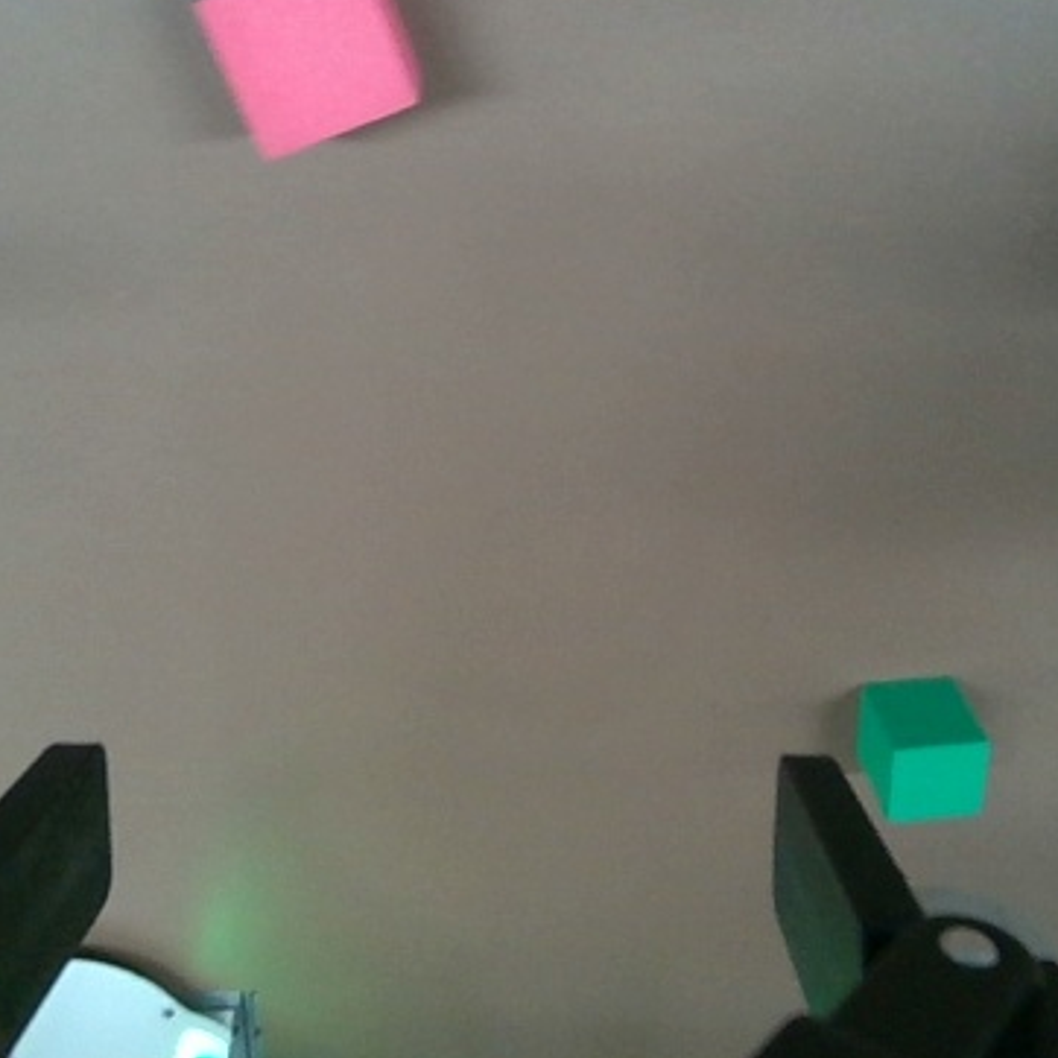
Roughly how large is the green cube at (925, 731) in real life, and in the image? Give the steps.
Physical size ≈ 7.0 cm
Endpoints: (925, 679), (925, 819)
Size in pixels = 819 - 679 = 140 px
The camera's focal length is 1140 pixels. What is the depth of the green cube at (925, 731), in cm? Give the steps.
Depth = focal length · physical size / size in pixels = 1140 · 7.0 / 140 = 57.0 cm
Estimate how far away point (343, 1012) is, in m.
0.696
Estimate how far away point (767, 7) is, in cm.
44.9
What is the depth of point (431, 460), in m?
0.531
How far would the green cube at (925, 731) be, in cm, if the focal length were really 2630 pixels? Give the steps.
Depth = focal length · physical size / size in pixels = 2630 · 7.0 / 140 = 131.5 cm
